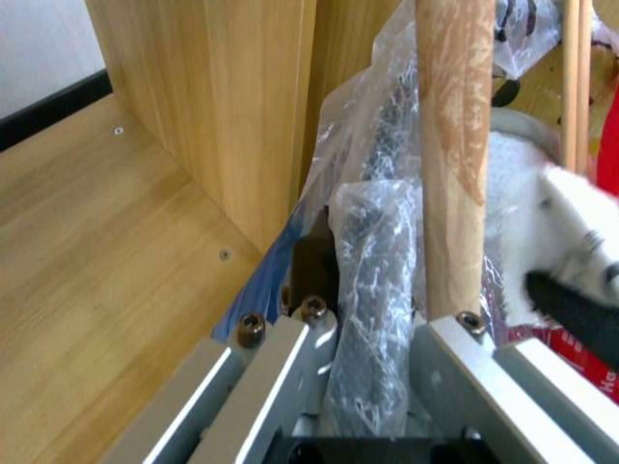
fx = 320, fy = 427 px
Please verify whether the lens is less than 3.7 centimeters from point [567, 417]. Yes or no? No
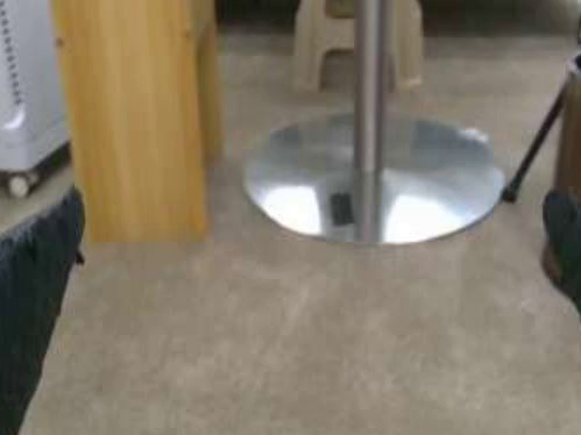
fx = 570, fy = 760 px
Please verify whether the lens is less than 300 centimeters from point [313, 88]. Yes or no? Yes
